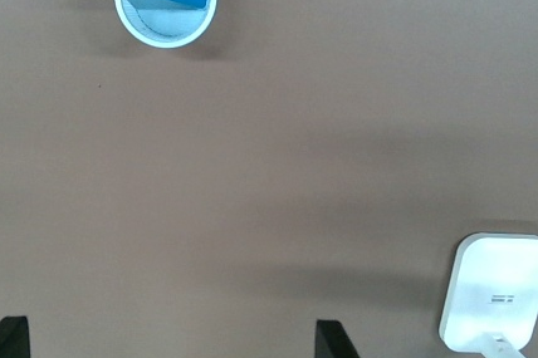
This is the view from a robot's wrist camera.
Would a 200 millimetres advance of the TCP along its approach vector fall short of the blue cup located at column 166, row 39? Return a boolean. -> true
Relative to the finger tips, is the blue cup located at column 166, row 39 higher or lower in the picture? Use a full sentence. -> The blue cup located at column 166, row 39 is higher in the picture.
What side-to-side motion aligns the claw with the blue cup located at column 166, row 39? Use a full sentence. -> The side offset from the fingertips to the blue cup located at column 166, row 39 works out to 0.028 metres to the left.
